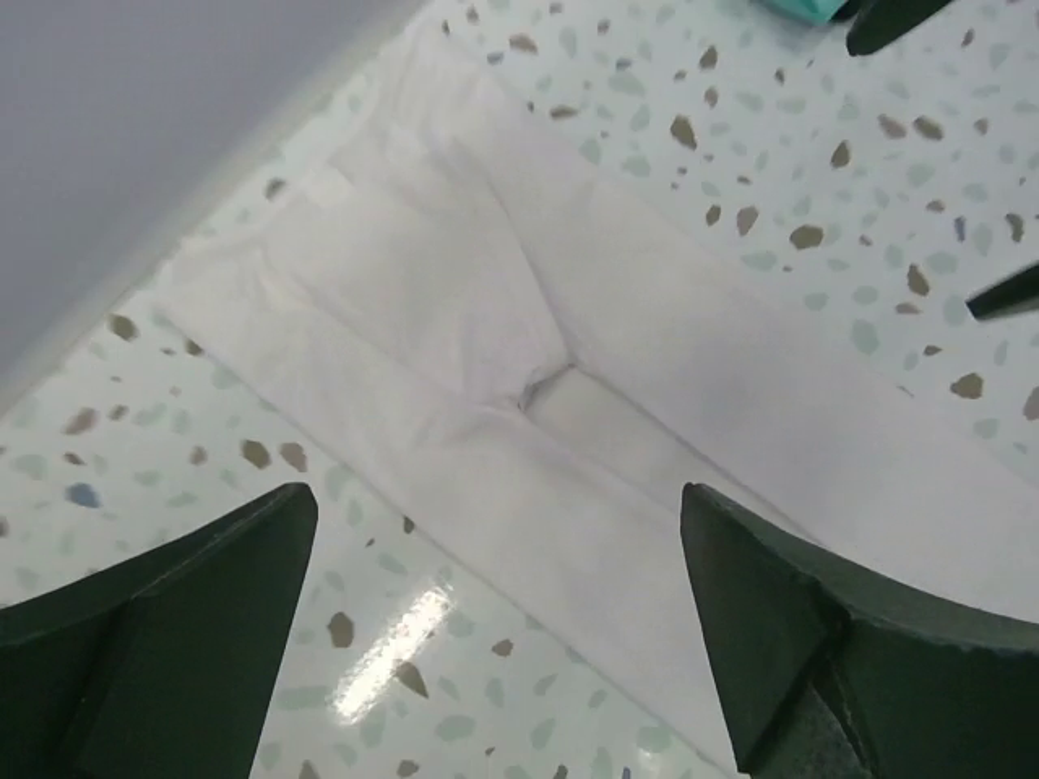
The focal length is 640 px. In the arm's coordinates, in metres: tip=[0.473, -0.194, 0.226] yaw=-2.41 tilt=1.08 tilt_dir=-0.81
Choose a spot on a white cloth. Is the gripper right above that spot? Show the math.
White cloth: pixel (466, 312)
Spot straight below the gripper: (534, 529)
Offset right in the picture ≈ -0.040 m
Offset up in the picture ≈ 0.126 m
Picture right, in the arm's axes = (cos(yaw), sin(yaw)) = (cos(-2.41), sin(-2.41)) = (-0.744, -0.668)
Picture up, in the arm's axes = (-sin(yaw), cos(yaw)) = (0.668, -0.744)
Move = offset right × picture right + offset up × picture up = -0.040 × (-0.744, -0.668) + 0.126 × (0.668, -0.744) = (0.114, -0.067) m
New position = tip + move = (0.473, -0.194) + (0.114, -0.067) = (0.587, -0.261) m
Distance to move = √(0.114² + (-0.067)²) = 0.132 m
Lined up (within 0.02 m)? 0.132 ≥ 0.02, so no
